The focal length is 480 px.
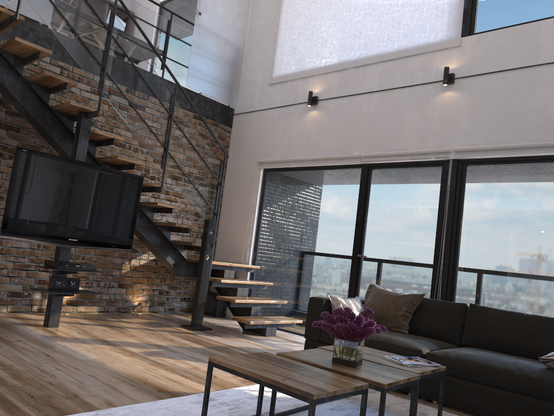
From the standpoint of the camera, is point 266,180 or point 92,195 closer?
point 92,195

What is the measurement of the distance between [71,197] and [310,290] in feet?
9.34

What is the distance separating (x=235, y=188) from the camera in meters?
6.74

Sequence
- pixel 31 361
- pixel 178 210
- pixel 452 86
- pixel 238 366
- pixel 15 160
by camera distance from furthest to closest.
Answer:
pixel 178 210
pixel 452 86
pixel 15 160
pixel 31 361
pixel 238 366

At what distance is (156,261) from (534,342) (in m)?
4.29

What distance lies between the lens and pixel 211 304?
6.41 m

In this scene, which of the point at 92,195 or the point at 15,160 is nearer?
the point at 15,160

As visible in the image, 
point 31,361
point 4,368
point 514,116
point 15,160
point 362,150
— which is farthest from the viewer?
point 362,150

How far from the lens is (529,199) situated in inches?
169

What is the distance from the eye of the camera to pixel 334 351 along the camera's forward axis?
2530 millimetres

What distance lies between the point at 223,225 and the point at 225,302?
136 centimetres

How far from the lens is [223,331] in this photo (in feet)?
17.4

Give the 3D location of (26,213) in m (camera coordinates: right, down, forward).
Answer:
(-2.09, -0.01, 4.01)

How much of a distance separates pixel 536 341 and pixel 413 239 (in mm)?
1655

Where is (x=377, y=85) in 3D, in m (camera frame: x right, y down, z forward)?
(1.14, -1.47, 5.44)

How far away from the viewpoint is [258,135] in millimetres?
6593

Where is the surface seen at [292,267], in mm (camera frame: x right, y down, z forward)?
(197, 648, 5934)

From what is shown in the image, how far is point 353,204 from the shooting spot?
549 cm

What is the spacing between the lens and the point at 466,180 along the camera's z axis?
15.4ft

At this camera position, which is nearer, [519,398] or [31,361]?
[519,398]

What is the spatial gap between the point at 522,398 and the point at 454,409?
1.56ft

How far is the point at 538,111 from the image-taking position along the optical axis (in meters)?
4.27

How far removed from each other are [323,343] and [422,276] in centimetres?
146
